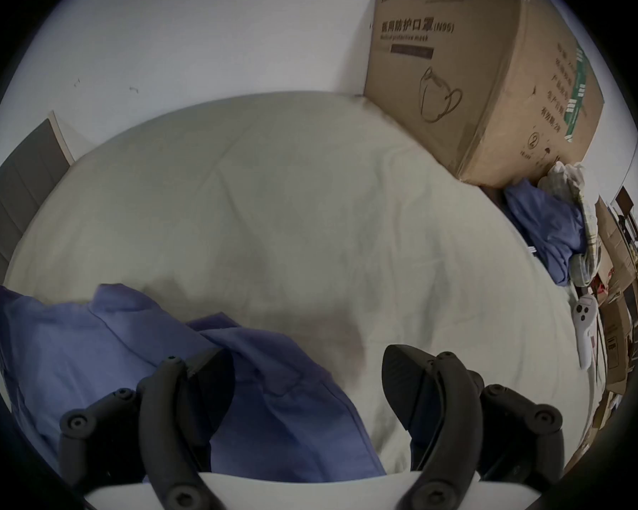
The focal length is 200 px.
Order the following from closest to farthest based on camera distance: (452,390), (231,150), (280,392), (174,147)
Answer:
(452,390) < (280,392) < (231,150) < (174,147)

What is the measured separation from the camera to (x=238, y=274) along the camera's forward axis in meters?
0.153

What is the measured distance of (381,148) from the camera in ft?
0.999

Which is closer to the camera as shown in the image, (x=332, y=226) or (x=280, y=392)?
(x=280, y=392)

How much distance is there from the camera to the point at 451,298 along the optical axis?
0.502ft

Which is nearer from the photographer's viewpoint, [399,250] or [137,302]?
[137,302]

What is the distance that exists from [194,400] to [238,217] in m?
0.174

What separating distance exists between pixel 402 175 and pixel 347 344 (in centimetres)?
23.6

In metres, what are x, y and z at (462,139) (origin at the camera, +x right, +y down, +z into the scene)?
(0.252, -0.200, 0.258)

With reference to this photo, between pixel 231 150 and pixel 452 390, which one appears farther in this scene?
pixel 231 150

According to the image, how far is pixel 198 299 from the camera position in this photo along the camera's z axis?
13.7 centimetres

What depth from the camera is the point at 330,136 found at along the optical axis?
1.024ft

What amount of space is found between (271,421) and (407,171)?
0.319 meters

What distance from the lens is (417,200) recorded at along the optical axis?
227mm

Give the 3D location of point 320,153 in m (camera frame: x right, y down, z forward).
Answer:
(0.003, -0.146, 0.269)

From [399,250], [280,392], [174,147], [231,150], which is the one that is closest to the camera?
[280,392]

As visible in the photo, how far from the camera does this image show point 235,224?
18.2 cm

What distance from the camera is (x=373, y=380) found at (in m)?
0.116

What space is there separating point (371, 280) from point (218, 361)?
12.7cm

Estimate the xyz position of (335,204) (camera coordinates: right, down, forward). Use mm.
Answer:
(17, -53, 206)

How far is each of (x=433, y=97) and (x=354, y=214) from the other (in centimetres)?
36.0

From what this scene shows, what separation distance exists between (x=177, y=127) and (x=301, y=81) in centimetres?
48.5

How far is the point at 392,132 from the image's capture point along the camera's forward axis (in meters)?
0.367
